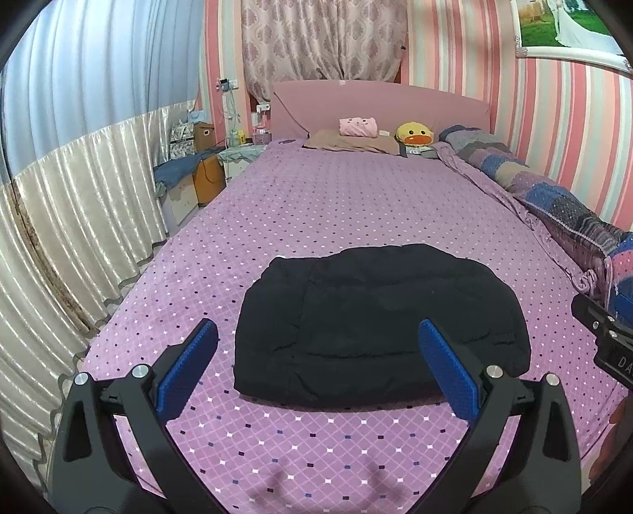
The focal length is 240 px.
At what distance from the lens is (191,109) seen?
1889mm

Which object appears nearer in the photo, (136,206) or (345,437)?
(345,437)

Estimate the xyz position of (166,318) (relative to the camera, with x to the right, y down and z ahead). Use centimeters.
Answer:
(-33.8, 14.9, 46.3)

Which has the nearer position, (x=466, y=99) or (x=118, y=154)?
(x=118, y=154)

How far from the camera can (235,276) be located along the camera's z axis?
0.582 metres

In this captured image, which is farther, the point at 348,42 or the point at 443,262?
the point at 348,42

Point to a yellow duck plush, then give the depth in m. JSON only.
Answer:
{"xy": [415, 135], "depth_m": 1.628}

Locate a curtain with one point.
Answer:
(79,222)

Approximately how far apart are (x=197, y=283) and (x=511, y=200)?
1.337m

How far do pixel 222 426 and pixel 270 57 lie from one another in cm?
235.6

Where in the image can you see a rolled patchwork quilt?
(554, 198)

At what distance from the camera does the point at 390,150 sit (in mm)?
1605

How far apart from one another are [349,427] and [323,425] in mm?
39

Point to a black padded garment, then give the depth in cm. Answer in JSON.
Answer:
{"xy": [376, 320], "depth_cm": 35.8}

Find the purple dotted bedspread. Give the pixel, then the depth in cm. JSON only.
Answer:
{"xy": [336, 206], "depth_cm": 90.8}

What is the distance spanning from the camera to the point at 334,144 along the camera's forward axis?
1648mm

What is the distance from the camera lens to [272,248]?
687 mm

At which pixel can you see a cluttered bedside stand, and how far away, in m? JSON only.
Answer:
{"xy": [198, 170], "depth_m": 1.822}

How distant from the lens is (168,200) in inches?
61.46

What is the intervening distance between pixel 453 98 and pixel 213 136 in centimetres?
225.6

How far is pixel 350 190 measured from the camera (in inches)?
40.07

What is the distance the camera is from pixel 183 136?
1.705 metres

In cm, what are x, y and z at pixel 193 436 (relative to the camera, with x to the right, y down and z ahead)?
(-19.3, 28.9, 26.6)
